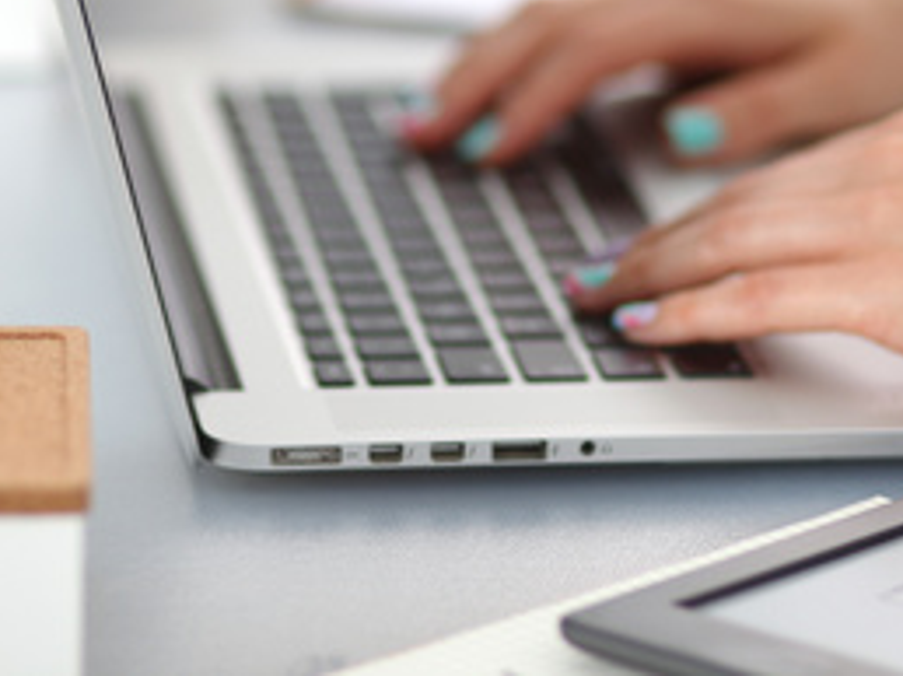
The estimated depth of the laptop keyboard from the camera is 96.8 centimetres.
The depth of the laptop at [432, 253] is 96.5 centimetres.
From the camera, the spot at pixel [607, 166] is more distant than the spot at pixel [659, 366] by 14.0 centimetres.
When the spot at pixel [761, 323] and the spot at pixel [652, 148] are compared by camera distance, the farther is the spot at pixel [652, 148].
